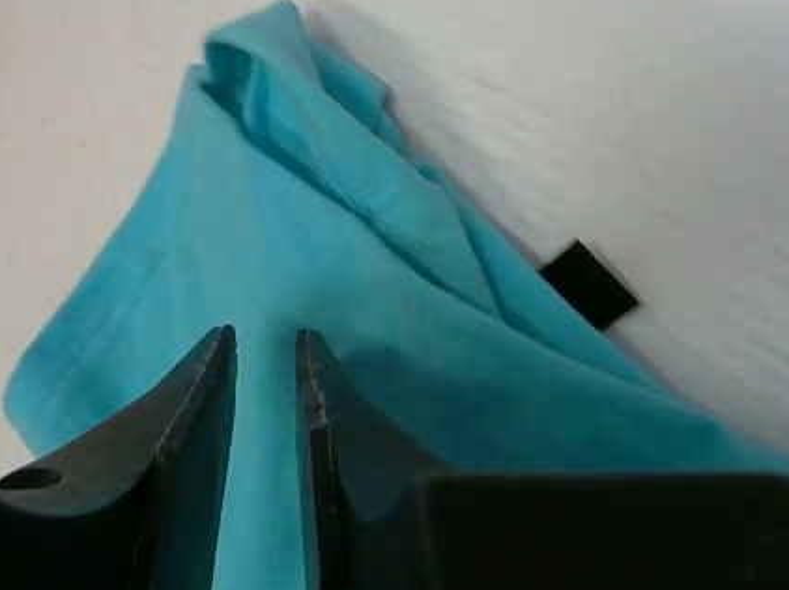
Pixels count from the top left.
**Pulling the small black tag located at 580,279 toward the side edge of the photo it's farthest from: right or left? Format: JSON**
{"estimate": "left"}

**If the camera rolled a half turn around its lens axis, which side of the image would the small black tag located at 580,279 be on, left or right? Format: JSON**
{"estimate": "left"}

